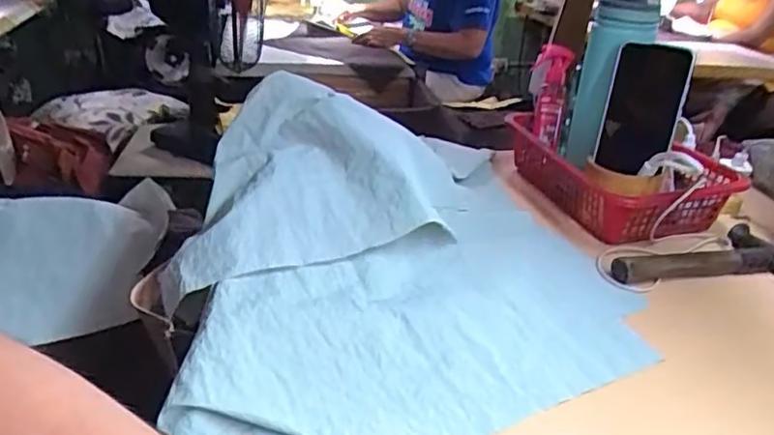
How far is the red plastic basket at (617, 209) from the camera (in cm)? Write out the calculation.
Edge pixels: (514, 135), (750, 187)
Physical size ≈ 29.1 cm
Size in pixels = √((750 - 514)² + (187 - 135)²) = 242 px
Focal length ≈ 620 px
Distance = focal length · physical size / size in pixels = 620 · 29.1 / 242 = 74.6 cm
